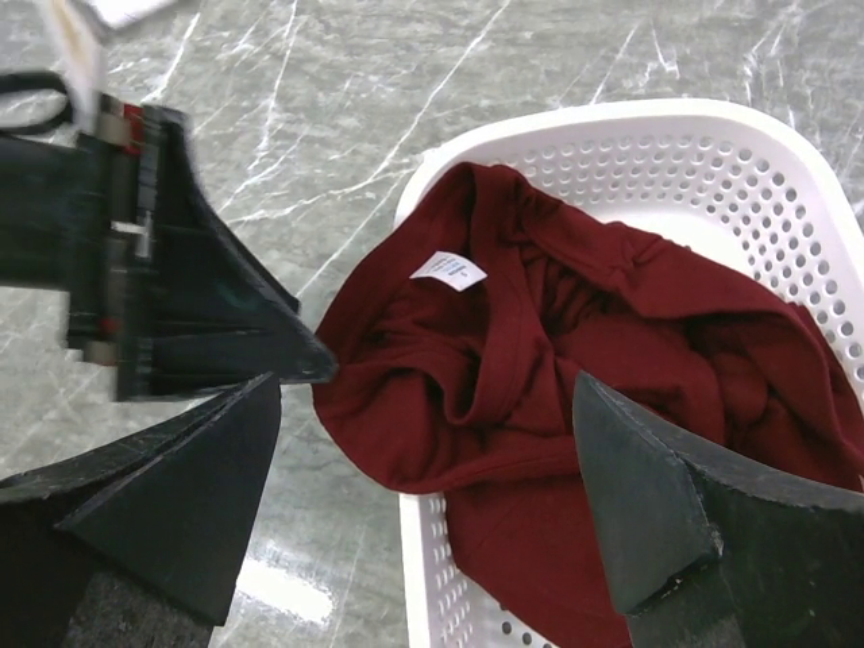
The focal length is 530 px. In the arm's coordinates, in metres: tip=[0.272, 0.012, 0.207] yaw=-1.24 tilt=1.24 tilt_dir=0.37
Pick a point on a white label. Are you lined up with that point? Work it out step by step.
White label: at (451, 269)
Where the gripper would land if lowered straight down: (462, 443)
Gap right in the picture ≈ -0.003 m
Gap up in the picture ≈ 0.089 m
Picture right, in the arm's axes = (cos(yaw), sin(yaw)) = (cos(-1.24), sin(-1.24)) = (0.325, -0.946)
Picture up, in the arm's axes = (-sin(yaw), cos(yaw)) = (0.946, 0.325)
Move = gap right × picture right + gap up × picture up = -0.003 × (0.325, -0.946) + 0.089 × (0.946, 0.325) = (0.083, 0.032) m
Goal = tip + move = (0.272, 0.012) + (0.083, 0.032) = (0.355, 0.044) m
Length of the move = √(0.083² + 0.032²) = 0.089 m
Lined up (within 0.02 m)? 0.089 ≥ 0.02, so no
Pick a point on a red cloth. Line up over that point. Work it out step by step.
Red cloth: at (448, 398)
Where the gripper would land if lowered straight down: (462, 443)
Gap right in the picture ≈ -0.005 m
Gap up in the picture ≈ 0.020 m
Picture right, in the arm's axes = (cos(yaw), sin(yaw)) = (cos(-1.24), sin(-1.24)) = (0.325, -0.946)
Picture up, in the arm's axes = (-sin(yaw), cos(yaw)) = (0.946, 0.325)
Move = gap right × picture right + gap up × picture up = -0.005 × (0.325, -0.946) + 0.020 × (0.946, 0.325) = (0.017, 0.011) m
Goal = tip + move = (0.272, 0.012) + (0.017, 0.011) = (0.289, 0.023) m
Length of the move = √(0.017² + 0.011²) = 0.02025 m
Lined up to begin with (within 0.02 m)? 0.02025 ≥ 0.02, so no
